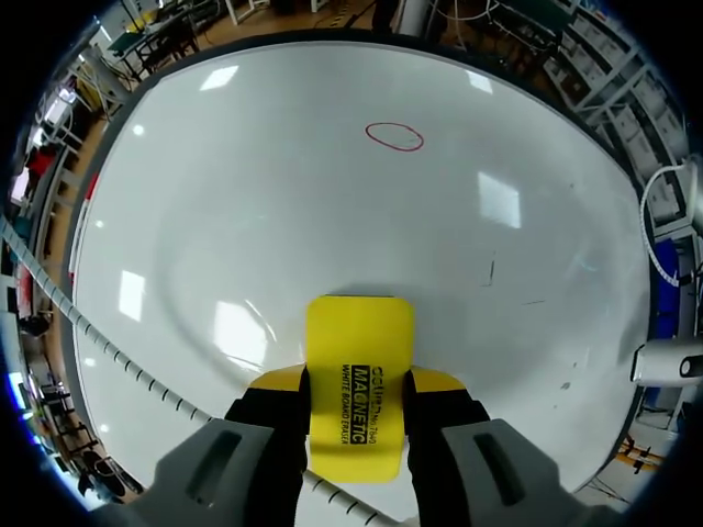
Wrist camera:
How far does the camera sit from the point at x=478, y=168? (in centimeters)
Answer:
14.3 cm
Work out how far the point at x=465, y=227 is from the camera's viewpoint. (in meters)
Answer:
0.136 m
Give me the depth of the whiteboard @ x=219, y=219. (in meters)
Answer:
0.133 m
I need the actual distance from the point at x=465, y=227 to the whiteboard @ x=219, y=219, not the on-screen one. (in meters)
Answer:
0.162 m
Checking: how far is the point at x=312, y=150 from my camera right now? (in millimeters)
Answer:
141 mm
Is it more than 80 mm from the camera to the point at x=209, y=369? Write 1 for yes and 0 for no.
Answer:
1
